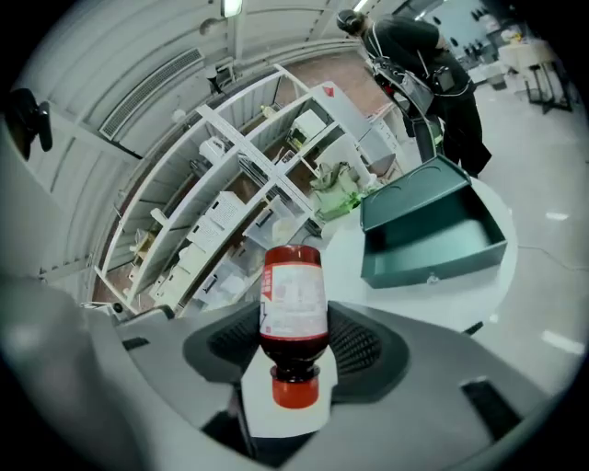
The bottle @ (293, 311) to the surface at (268, 304), how far?
1.9 cm
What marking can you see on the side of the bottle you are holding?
A pale label with printing
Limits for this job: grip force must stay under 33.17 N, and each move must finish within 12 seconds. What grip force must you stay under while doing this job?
You must stay under 33.17 N of grip force.
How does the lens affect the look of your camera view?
It gives a strongly curved, fisheye-style view with dark corners.
Which sits in front relative to the camera, the surface at (360, 187) or the surface at (268, 304)?
The surface at (268, 304)
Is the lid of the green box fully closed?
No, the lid of the green box is open.
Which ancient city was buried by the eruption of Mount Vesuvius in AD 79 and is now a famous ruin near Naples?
Pompeii
